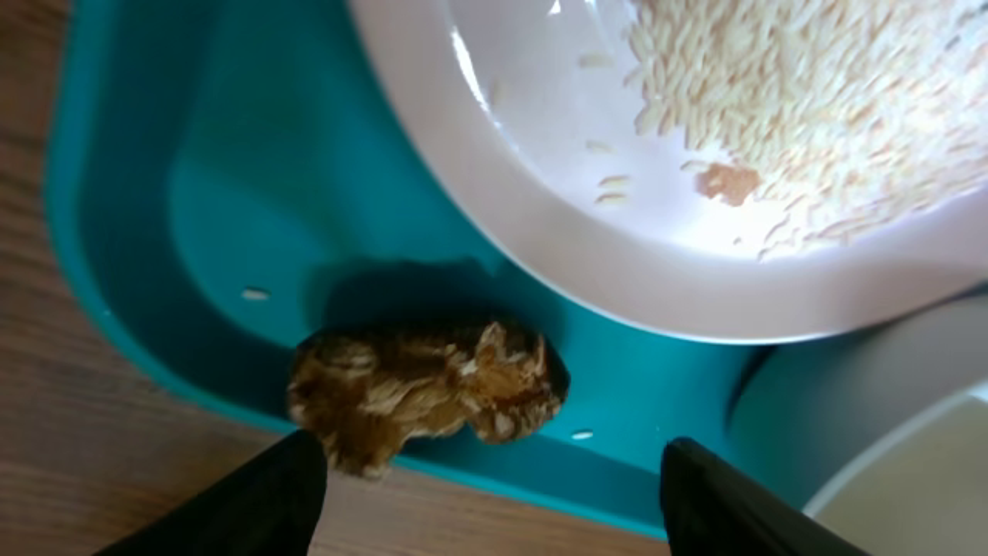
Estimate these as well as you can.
Q: how far from the white dinner plate at <502, 107> are the gripper tips right now
A: 7 centimetres.
Q: In this image, how far are the gripper's fingertips from the teal tray at <241, 179>?
A: 8 centimetres.
